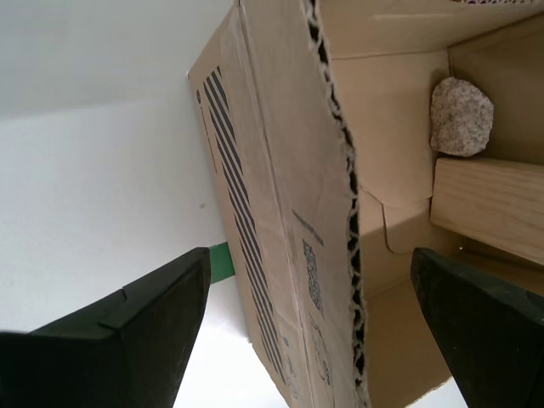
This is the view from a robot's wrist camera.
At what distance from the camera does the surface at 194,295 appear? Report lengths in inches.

3.5 in

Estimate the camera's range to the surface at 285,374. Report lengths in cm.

17.8 cm

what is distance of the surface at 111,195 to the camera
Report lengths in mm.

202 mm

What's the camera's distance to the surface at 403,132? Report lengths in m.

0.279 m

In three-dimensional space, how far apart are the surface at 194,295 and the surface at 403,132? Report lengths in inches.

9.6 in

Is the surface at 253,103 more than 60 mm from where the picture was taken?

yes

